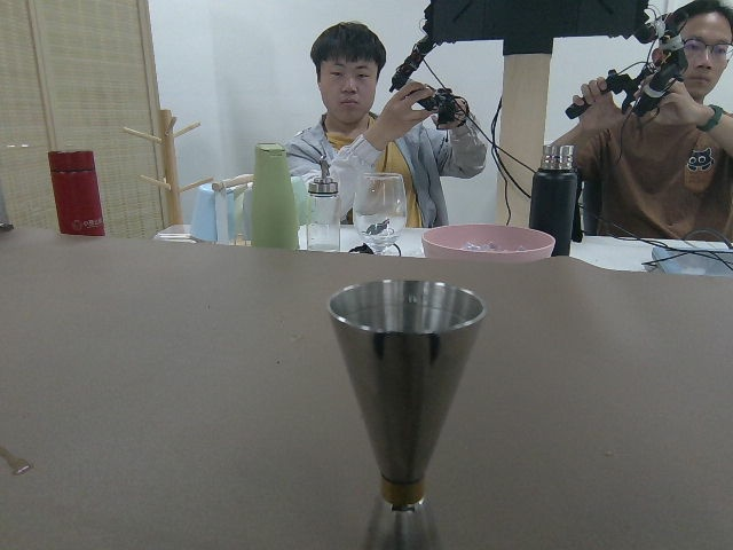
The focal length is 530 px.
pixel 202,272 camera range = 24 inches
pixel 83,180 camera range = 32 inches
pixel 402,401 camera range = 6 inches
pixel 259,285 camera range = 22 inches
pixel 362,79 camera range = 54 inches
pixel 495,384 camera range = 14 inches
